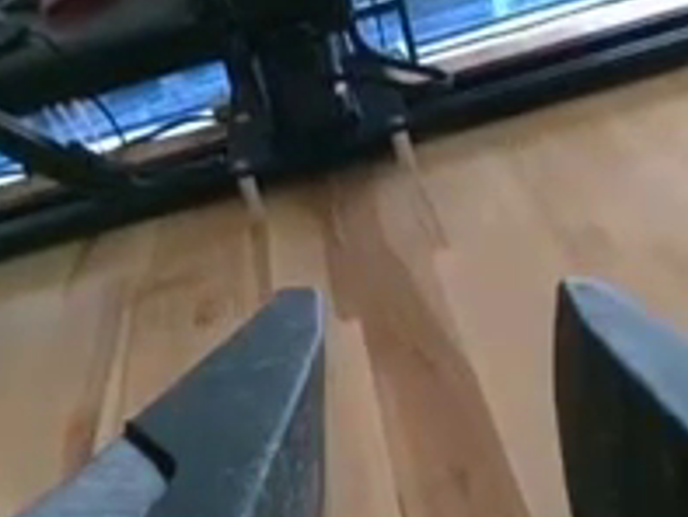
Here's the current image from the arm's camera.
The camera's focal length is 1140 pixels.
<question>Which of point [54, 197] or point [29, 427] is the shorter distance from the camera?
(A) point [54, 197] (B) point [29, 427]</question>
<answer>B</answer>
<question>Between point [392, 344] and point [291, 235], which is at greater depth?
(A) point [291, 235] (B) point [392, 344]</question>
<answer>A</answer>
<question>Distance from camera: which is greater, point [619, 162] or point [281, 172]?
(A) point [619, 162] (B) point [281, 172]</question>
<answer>B</answer>
